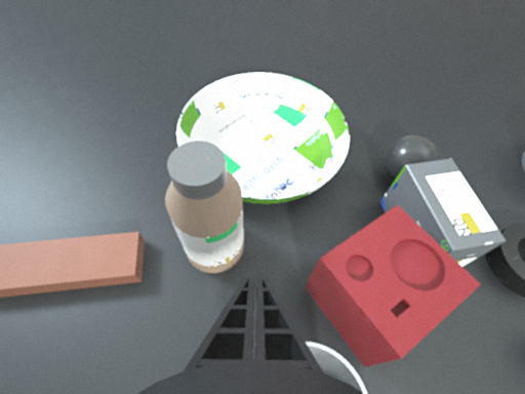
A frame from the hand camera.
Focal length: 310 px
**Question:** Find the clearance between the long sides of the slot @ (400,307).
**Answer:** approx. 0.2 inches

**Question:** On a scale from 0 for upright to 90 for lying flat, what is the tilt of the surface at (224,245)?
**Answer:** approx. 0 deg

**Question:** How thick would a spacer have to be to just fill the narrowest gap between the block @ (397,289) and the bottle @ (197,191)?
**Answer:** approx. 2.2 inches

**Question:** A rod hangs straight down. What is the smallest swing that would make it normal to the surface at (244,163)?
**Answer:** approx. 0 deg

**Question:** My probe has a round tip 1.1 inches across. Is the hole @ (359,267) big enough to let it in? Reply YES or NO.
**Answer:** NO

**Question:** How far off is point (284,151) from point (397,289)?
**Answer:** approx. 6.4 inches

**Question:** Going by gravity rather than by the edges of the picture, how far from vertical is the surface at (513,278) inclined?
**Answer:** approx. 1 deg

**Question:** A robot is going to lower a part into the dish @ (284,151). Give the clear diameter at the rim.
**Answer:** approx. 5.8 inches

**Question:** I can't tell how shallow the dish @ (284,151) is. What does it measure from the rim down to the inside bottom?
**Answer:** approx. 1.1 inches

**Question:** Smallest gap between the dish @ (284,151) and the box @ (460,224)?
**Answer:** approx. 1.7 inches

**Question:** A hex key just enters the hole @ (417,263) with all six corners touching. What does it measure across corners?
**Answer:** approx. 1.3 inches

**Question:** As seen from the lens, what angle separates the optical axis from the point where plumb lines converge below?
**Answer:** approx. 32 deg

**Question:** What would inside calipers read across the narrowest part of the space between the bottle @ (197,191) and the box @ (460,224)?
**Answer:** approx. 5.0 inches

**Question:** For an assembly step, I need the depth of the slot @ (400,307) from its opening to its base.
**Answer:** approx. 0.2 inches

